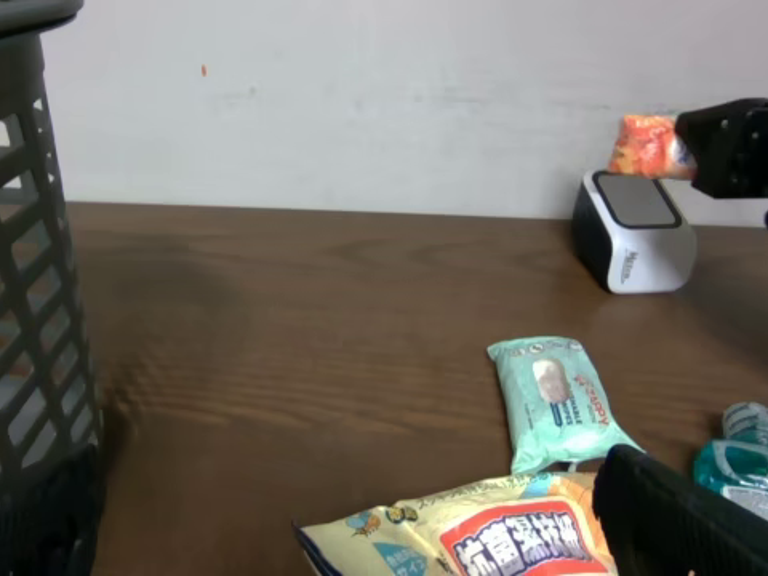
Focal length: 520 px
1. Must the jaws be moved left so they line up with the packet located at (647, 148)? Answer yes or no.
No.
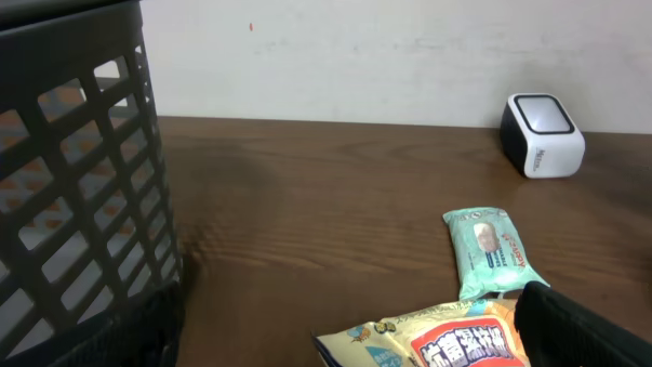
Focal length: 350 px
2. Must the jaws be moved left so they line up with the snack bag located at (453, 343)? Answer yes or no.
No.
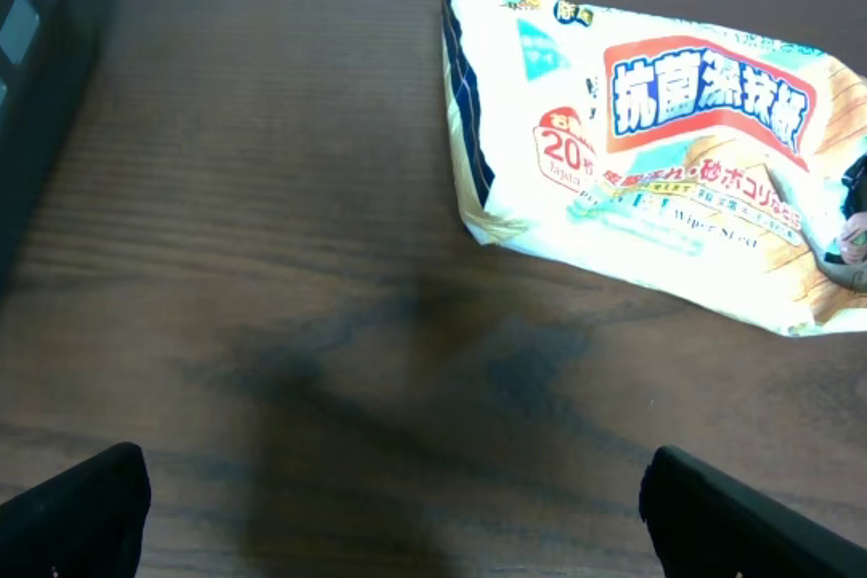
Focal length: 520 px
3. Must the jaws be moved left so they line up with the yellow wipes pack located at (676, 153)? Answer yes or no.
No.
